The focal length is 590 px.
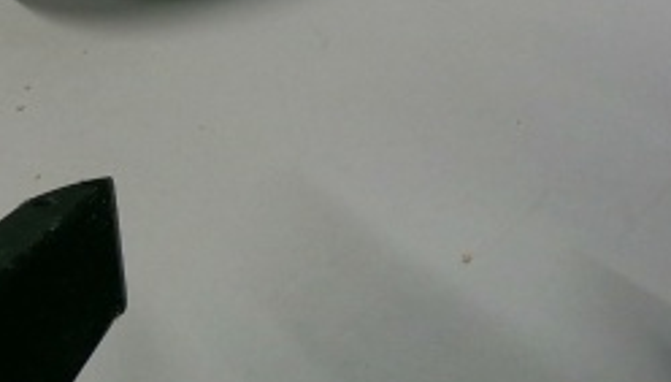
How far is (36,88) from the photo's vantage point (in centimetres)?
18.9

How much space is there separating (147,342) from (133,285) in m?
0.015

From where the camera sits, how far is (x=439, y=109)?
0.148 metres

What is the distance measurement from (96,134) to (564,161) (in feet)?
0.421

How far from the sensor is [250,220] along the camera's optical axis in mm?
144

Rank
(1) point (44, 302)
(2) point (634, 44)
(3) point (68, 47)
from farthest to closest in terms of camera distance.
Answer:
(3) point (68, 47), (2) point (634, 44), (1) point (44, 302)

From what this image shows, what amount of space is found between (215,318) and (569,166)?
86 millimetres

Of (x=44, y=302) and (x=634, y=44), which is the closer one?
(x=44, y=302)

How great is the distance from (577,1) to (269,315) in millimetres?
116

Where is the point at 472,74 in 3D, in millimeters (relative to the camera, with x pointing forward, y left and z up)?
(151, -36, 31)

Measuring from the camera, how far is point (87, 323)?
8.1 cm

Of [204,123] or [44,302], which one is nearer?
[44,302]

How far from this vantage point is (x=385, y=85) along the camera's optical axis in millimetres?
156

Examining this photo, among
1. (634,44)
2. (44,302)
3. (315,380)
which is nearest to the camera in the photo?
(44,302)

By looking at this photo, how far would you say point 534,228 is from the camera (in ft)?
0.412

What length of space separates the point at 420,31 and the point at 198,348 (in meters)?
0.101

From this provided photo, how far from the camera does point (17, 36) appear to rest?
0.206 meters

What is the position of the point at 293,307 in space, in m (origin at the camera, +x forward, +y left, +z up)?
(0.130, 0.009, -0.025)

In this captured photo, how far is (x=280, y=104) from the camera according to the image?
0.161 m

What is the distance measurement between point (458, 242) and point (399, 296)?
17 mm

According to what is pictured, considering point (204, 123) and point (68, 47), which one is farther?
point (68, 47)

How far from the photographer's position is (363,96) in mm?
156

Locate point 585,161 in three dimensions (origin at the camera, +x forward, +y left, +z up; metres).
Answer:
(0.131, -0.057, 0.007)
